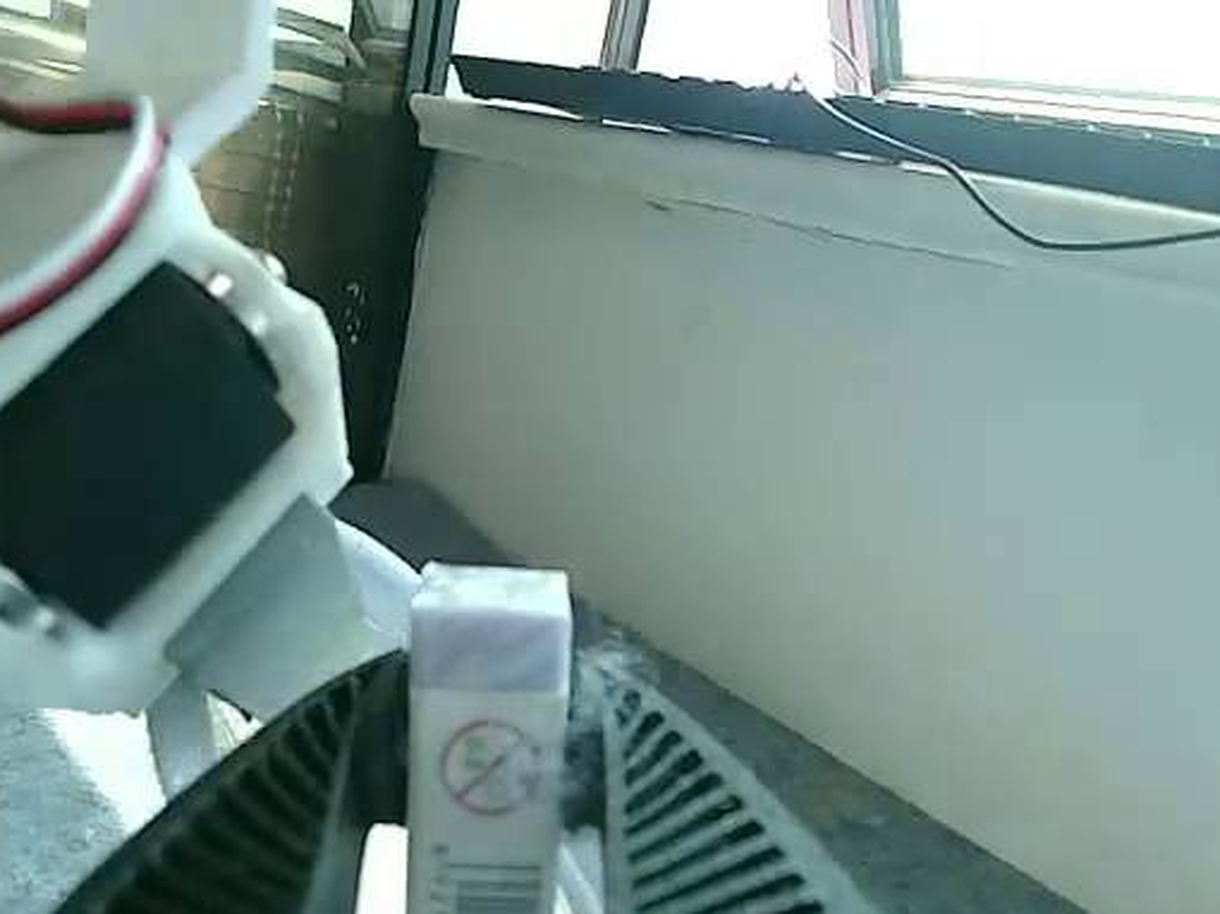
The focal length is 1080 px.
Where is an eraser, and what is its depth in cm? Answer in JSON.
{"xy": [491, 864], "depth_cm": 11.8}
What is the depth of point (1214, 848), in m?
0.405
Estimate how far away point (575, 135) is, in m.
0.584
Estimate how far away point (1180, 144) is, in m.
0.371
